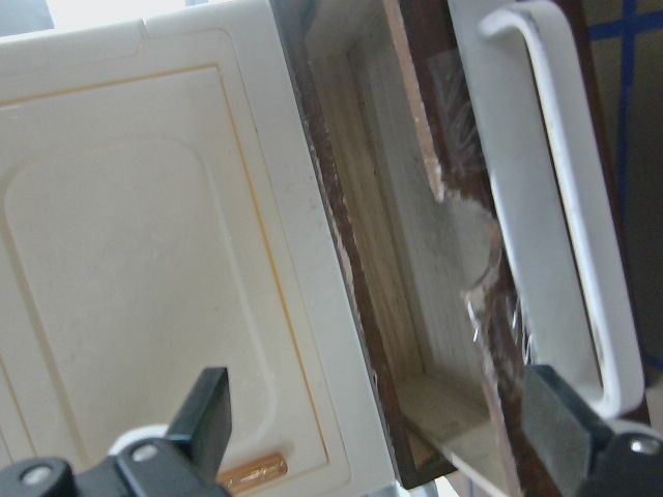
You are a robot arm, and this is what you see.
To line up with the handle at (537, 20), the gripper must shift right.
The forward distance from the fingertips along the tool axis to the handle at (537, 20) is 1.2 centimetres.
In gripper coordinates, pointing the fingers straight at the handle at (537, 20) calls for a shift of 4.8 centimetres to the right and 10.8 centimetres up.
